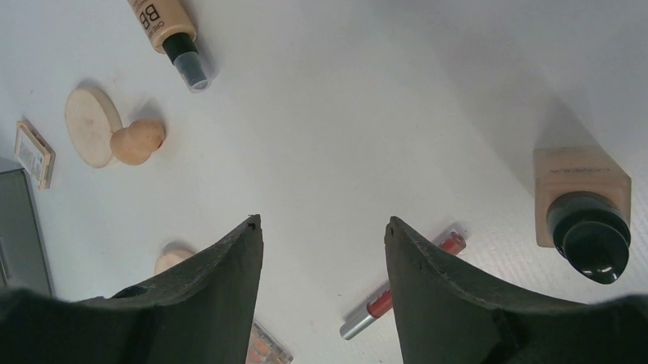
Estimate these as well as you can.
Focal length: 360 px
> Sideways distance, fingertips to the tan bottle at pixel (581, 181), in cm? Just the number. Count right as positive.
10.2
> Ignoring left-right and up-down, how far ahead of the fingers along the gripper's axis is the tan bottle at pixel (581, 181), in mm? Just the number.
6
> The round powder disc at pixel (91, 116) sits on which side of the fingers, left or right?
left
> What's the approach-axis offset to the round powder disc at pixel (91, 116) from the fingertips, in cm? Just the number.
21.4
